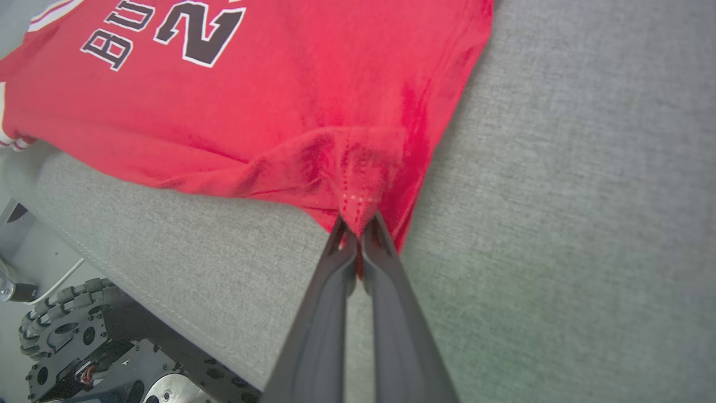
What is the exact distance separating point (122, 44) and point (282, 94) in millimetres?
163

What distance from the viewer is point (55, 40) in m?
0.237

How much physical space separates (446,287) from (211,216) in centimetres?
12.2

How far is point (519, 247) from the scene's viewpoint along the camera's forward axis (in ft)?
0.336

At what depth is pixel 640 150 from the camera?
0.099 m

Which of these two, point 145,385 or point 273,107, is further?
point 145,385

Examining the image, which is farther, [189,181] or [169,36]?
[169,36]

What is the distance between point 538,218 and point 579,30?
0.292ft

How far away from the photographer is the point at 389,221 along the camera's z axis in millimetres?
113

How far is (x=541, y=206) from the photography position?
10.3cm

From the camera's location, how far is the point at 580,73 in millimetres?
111

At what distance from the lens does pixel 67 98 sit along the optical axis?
7.79 inches

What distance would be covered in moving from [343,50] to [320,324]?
0.134 m

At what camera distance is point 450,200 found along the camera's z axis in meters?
0.112

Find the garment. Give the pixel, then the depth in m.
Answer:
(269, 95), 0.149 m

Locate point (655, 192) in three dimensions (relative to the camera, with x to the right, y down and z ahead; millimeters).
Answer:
(109, -2, 94)

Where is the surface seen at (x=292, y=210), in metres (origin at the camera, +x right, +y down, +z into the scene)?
(-0.031, 0.006, 0.133)

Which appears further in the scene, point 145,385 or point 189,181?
point 145,385
